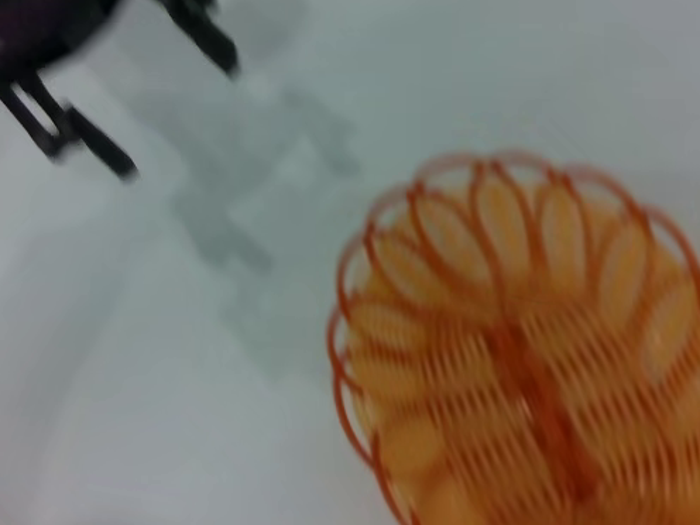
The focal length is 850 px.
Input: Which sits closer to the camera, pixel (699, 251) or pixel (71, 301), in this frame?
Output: The nearer one is pixel (699, 251).
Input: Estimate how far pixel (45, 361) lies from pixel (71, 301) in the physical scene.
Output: ~1.4 inches
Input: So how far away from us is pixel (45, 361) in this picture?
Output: It's roughly 17.1 inches from the lens.
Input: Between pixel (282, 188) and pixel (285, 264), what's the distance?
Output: Somewhere around 1.9 inches.
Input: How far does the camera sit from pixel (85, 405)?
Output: It's 16.3 inches away.
